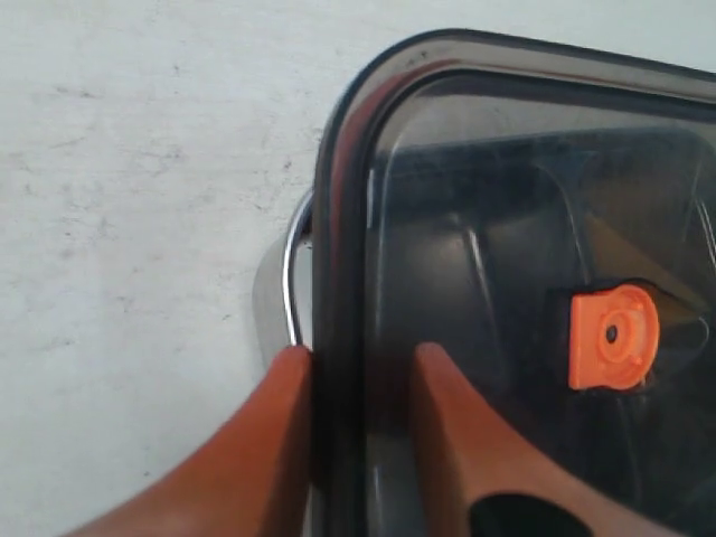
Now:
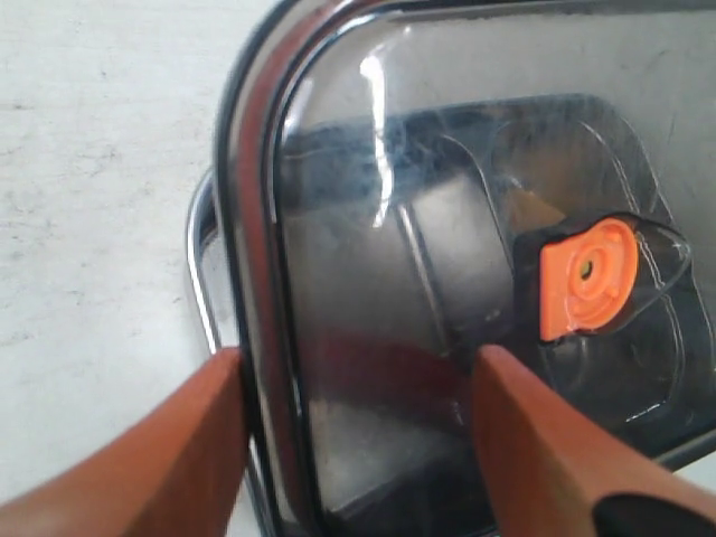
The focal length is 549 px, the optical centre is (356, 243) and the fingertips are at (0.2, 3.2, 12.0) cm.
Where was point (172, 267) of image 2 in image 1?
[225, 281]
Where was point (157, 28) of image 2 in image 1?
[235, 26]
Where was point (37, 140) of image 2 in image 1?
[101, 132]
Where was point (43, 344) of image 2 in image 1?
[83, 351]
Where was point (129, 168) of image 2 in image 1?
[192, 171]
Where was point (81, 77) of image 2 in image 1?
[152, 69]
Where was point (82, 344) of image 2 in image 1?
[123, 355]
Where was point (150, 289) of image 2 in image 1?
[200, 302]
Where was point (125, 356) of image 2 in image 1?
[167, 372]
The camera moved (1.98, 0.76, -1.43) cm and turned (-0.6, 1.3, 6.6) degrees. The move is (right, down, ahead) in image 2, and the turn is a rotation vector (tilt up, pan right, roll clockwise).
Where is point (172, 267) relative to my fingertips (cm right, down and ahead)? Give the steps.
In image 1: (225, 281)
Lens distortion: small
Without the rotation = (225, 281) rotated by (0.6, -1.3, -6.6) degrees = (217, 291)
Parallax in x = 217 - 172 = 45 px
Pixels from centre = 217 - 356 = -139 px
Depth = (focal length * move right - pixels from centre * move ahead) / parallax = (549 * 1.98 - (-139) * (-1.43)) / 45 = (1087.02 - 198.77) / 45 = 888.25 / 45 = 19.7 cm
Right of the camera = (x - centre x) * depth / focal length = (172 - 356) * 19.7 / 549 = -6.6 cm
Down from the camera = (y - centre y) * depth / focal length = (267 - 243) * 19.7 / 549 = 0.9 cm
Offset = (right, down, depth) - fingertips = (-6.6, 0.9, 19.7) - (0.2, 3.2, 12.0) = (-6.8, -2.3, 7.7) cm
Would the fingertips close on that exact spot? no
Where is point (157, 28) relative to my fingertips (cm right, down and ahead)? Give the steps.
In image 1: (235, 26)
Lens distortion: small
Without the rotation = (235, 26) rotated by (0.6, -1.3, -6.6) degrees = (197, 34)
Parallax in x = 197 - 157 = 40 px
Pixels from centre = 197 - 356 = -159 px
Depth = (focal length * move right - pixels from centre * move ahead) / parallax = (549 * 1.98 - (-159) * (-1.43)) / 40 = (1087.02 - 227.37) / 40 = 859.65 / 40 = 21.5 cm
Right of the camera = (x - centre x) * depth / focal length = (157 - 356) * 21.5 / 549 = -7.8 cm
Down from the camera = (y - centre y) * depth / focal length = (28 - 243) * 21.5 / 549 = -8.4 cm
Offset = (right, down, depth) - fingertips = (-7.8, -8.4, 21.5) - (0.2, 3.2, 12.0) = (-8.0, -11.6, 9.5) cm
Would the fingertips close on that exact spot? no
